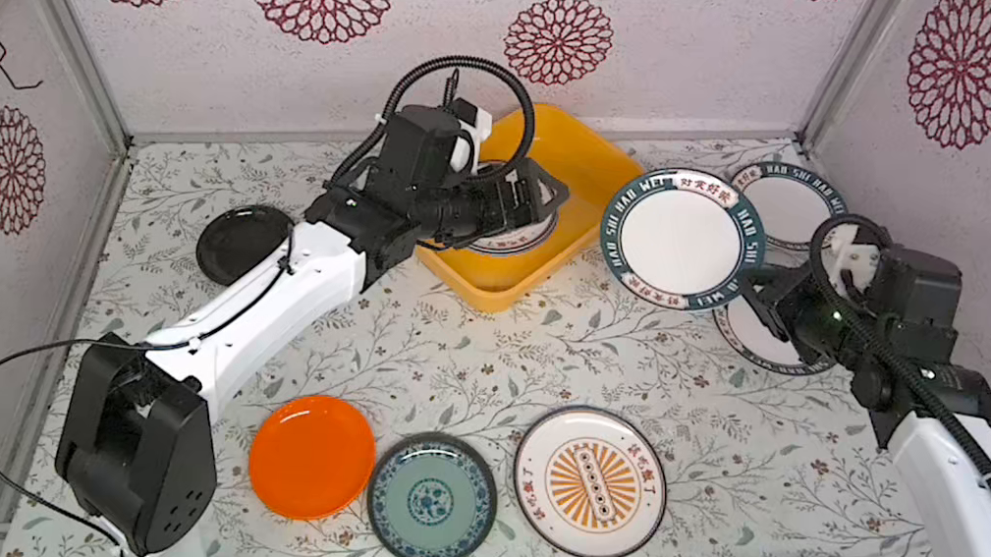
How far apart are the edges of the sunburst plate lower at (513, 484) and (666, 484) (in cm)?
18.0
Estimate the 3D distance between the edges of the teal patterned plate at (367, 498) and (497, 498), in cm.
15.1
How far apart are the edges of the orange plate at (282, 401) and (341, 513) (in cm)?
15.6
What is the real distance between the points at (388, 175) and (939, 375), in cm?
46.7
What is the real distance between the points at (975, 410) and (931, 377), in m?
0.034
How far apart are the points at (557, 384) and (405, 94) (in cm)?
49.6
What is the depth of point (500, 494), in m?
0.864
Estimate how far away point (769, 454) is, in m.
0.900
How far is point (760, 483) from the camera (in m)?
0.877
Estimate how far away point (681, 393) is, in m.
0.950
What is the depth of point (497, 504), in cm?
84.8
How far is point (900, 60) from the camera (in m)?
1.072
